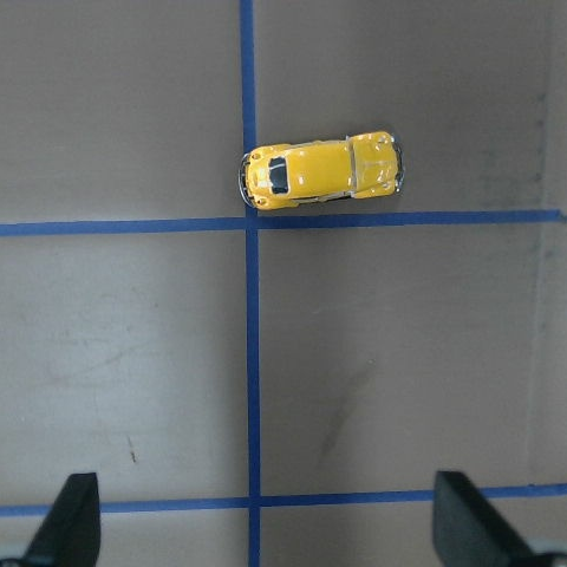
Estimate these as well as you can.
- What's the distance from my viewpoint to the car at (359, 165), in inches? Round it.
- 16 in
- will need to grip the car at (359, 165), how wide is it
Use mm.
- 44 mm
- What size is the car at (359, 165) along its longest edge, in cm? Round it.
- 13 cm
